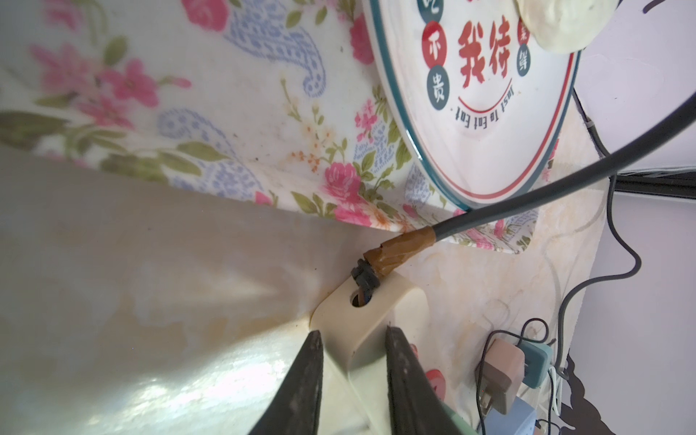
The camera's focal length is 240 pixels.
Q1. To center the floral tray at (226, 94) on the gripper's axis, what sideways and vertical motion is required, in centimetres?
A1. 3.6 to the left; 8.4 up

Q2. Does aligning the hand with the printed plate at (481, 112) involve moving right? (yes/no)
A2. Yes.

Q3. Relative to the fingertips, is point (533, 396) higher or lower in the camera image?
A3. Lower.

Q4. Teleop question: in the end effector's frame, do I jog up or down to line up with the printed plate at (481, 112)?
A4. up

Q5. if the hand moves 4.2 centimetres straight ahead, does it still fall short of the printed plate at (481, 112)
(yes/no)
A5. Yes.

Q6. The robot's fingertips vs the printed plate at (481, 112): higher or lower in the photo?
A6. Lower.

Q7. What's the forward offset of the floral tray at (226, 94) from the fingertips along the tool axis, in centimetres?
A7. 1.6

